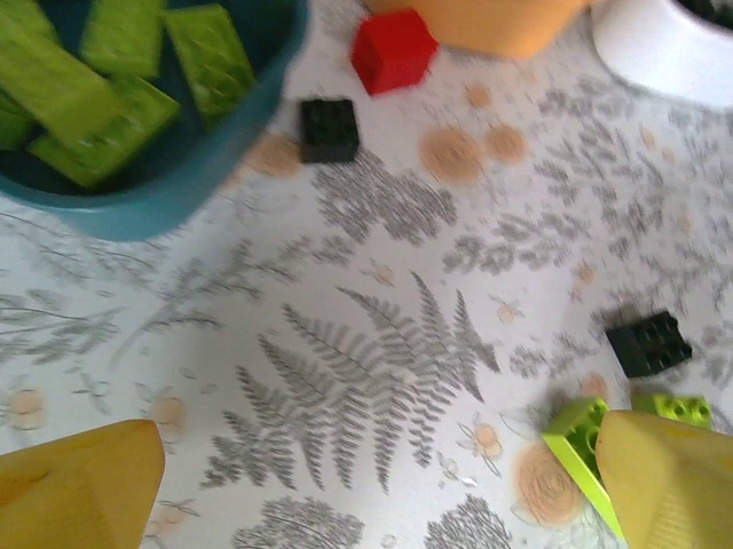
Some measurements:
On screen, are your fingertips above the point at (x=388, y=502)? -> yes
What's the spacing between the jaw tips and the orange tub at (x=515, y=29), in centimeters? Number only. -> 27.8
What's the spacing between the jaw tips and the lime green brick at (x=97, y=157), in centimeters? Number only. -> 19.8
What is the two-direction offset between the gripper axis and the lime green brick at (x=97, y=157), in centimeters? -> 13.2 left; 3.1 up
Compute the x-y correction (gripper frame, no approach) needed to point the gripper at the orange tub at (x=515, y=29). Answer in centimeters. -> 8.9 right; 9.0 up
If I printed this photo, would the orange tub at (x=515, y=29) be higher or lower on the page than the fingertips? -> higher
